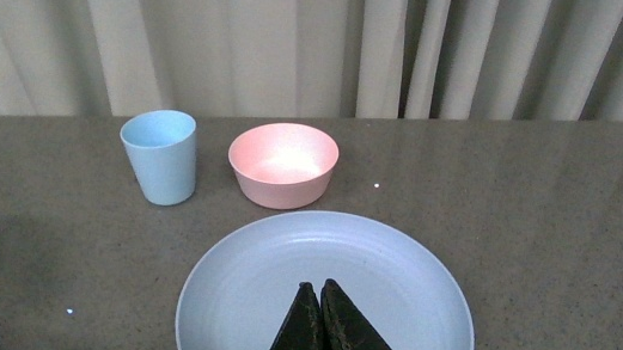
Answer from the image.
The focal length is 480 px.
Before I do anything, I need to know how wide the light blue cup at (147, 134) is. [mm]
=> 66 mm
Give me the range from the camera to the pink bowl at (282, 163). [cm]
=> 57.1 cm
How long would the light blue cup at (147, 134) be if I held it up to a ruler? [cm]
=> 10.1 cm
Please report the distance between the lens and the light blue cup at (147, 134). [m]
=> 0.518 m
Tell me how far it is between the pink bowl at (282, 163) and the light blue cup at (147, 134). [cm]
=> 15.9 cm
